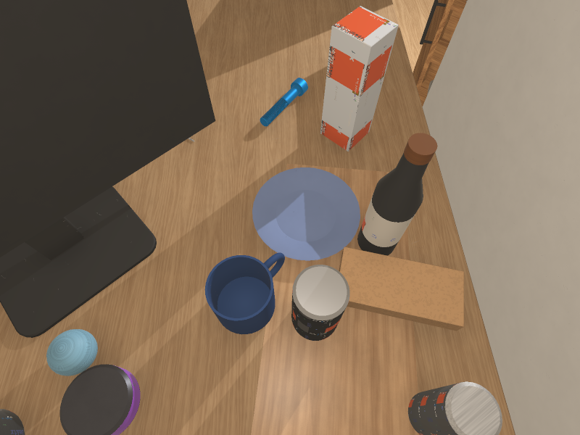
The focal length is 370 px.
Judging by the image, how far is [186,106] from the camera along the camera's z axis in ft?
1.736

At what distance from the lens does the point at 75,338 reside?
457 millimetres

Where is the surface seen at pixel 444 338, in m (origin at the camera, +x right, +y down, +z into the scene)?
(0.215, 0.168, 0.509)

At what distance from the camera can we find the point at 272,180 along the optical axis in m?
0.618

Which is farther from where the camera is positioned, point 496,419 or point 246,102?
point 246,102

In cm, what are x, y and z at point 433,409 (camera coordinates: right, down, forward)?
(14.9, 20.0, 38.0)

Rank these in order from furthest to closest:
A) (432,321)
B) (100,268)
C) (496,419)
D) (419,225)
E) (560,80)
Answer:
(560,80) → (419,225) → (100,268) → (432,321) → (496,419)

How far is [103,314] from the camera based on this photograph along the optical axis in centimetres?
52.4

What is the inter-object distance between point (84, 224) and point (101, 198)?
2.03 inches

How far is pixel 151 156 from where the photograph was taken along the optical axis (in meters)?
0.545

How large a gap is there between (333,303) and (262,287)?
6.25 inches

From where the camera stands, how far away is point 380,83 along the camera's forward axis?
591mm

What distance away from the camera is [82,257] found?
556 millimetres

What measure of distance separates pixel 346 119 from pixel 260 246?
0.843 ft

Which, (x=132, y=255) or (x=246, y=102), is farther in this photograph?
(x=246, y=102)

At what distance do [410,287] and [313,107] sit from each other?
1.312 feet

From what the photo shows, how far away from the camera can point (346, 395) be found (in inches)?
18.61
